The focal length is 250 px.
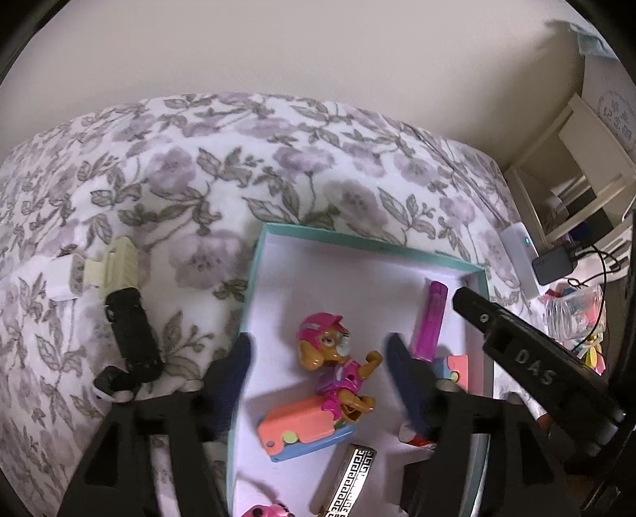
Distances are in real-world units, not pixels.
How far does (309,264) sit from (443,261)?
13.2 centimetres

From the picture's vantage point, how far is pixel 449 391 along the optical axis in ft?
0.219

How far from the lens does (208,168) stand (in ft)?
0.788

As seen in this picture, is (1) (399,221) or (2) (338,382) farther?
(1) (399,221)

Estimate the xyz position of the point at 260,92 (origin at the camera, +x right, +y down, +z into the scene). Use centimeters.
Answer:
(-9.0, -26.6, 32.3)

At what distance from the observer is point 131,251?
6.73 inches

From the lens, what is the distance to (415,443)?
14.4cm

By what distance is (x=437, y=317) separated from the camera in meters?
0.208

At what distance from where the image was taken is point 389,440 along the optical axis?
6.38 inches

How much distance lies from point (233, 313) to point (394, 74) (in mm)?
401

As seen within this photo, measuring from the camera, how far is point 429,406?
64 millimetres

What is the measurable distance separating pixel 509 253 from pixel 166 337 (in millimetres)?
431

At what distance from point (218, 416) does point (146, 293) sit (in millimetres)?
164

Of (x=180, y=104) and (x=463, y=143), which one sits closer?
(x=180, y=104)

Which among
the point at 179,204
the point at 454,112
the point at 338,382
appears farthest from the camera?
the point at 454,112

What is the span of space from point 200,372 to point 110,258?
0.128 metres

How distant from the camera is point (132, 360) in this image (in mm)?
133

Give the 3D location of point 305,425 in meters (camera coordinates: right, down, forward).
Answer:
(-0.009, 0.113, 0.141)

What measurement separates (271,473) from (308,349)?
11.0cm

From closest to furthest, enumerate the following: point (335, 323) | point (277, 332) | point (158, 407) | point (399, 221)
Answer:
point (158, 407), point (335, 323), point (277, 332), point (399, 221)

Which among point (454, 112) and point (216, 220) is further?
point (454, 112)

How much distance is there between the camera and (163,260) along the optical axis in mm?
192

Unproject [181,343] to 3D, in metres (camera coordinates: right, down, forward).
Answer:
(-0.110, 0.067, 0.168)
